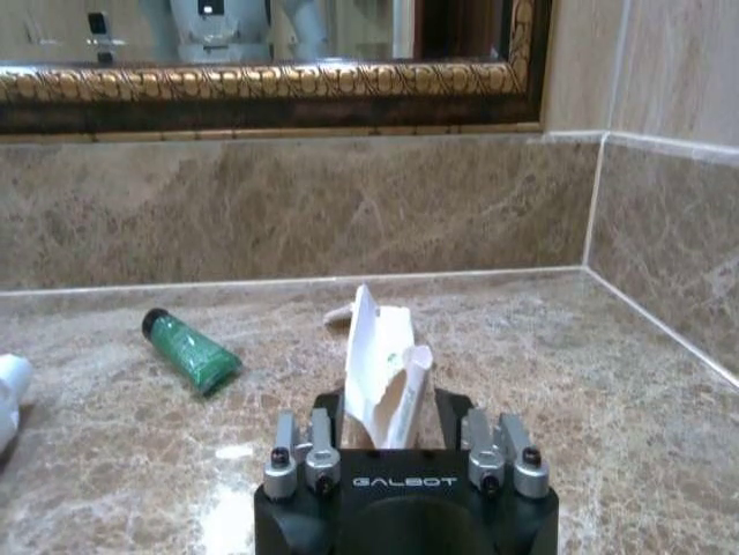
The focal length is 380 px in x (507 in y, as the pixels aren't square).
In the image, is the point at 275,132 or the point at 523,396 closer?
the point at 523,396

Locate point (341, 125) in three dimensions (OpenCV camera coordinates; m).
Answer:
(-0.035, -0.130, 0.399)

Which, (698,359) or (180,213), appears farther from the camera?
(180,213)

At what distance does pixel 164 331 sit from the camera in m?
0.315

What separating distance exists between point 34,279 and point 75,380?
7.84 inches

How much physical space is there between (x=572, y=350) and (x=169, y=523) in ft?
1.032

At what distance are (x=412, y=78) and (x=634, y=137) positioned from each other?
0.805 feet

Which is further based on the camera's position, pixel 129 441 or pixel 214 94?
pixel 214 94

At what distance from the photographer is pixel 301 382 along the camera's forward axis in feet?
0.969

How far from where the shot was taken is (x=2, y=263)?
1.360 feet

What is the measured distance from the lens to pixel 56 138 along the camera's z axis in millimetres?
388

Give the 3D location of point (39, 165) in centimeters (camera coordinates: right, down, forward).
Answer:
(-35.1, -9.7, 39.1)

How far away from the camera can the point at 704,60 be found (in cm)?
32.6

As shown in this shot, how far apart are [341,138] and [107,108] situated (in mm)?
236

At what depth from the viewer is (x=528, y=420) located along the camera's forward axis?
26.2cm

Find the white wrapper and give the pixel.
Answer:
(381, 370)

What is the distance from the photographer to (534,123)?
0.426m

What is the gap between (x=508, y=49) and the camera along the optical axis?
39.3cm
